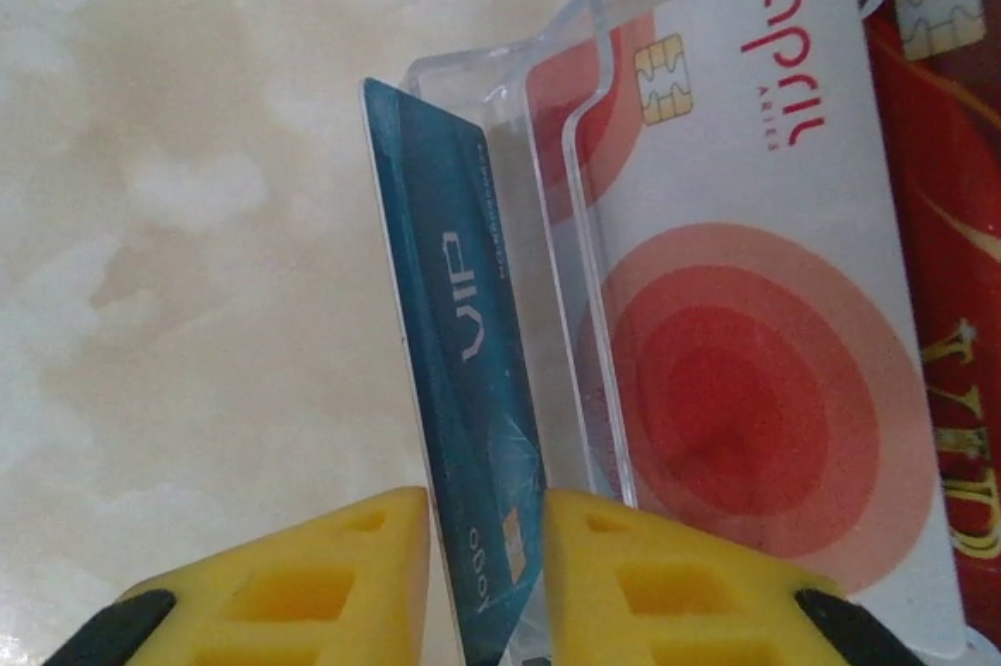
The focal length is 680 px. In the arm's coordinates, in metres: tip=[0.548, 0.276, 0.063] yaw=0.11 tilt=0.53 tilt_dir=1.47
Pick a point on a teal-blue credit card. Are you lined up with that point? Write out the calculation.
Teal-blue credit card: at (467, 344)
Going straight down, the gripper lands at: (459, 452)
Error right in the image: about -0.001 m
Error up in the image: about 0.023 m
Image right, in the arm's axes = (cos(yaw), sin(yaw)) = (cos(0.11), sin(0.11)) = (0.994, 0.110)
Image up, in the arm's axes = (-sin(yaw), cos(yaw)) = (-0.110, 0.994)
Move = error right * image right + error up * image up = -0.001 * (0.994, 0.110) + 0.023 * (-0.110, 0.994) = (-0.004, 0.023) m
New position = tip + move = (0.548, 0.276) + (-0.004, 0.023) = (0.544, 0.299) m
Distance to move = sqrt((-0.004)^2 + 0.023^2) = 0.023 m
Lined up (within 0.02 m)? 0.023 >= 0.02, so no
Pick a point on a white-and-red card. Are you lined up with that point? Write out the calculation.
White-and-red card: at (742, 328)
Going straight down, the gripper lands at: (459, 452)
Error right in the image: about 0.034 m
Error up in the image: about 0.026 m
Image right, in the arm's axes = (cos(yaw), sin(yaw)) = (cos(0.11), sin(0.11)) = (0.994, 0.110)
Image up, in the arm's axes = (-sin(yaw), cos(yaw)) = (-0.110, 0.994)
Move = error right * image right + error up * image up = 0.034 * (0.994, 0.110) + 0.026 * (-0.110, 0.994) = (0.031, 0.030) m
New position = tip + move = (0.548, 0.276) + (0.031, 0.030) = (0.579, 0.306) m
Distance to move = sqrt(0.031^2 + 0.030^2) = 0.043 m
Lined up (within 0.02 m)? 0.043 >= 0.02, so no
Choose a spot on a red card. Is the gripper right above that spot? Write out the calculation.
Red card: at (950, 189)
Going straight down, the gripper lands at: (459, 452)
Error right in the image: about 0.052 m
Error up in the image: about 0.043 m
Image right, in the arm's axes = (cos(yaw), sin(yaw)) = (cos(0.11), sin(0.11)) = (0.994, 0.110)
Image up, in the arm's axes = (-sin(yaw), cos(yaw)) = (-0.110, 0.994)
Move = error right * image right + error up * image up = 0.052 * (0.994, 0.110) + 0.043 * (-0.110, 0.994) = (0.047, 0.048) m
New position = tip + move = (0.548, 0.276) + (0.047, 0.048) = (0.595, 0.324) m
Distance to move = sqrt(0.047^2 + 0.048^2) = 0.067 m
Lined up (within 0.02 m)? 0.067 >= 0.02, so no
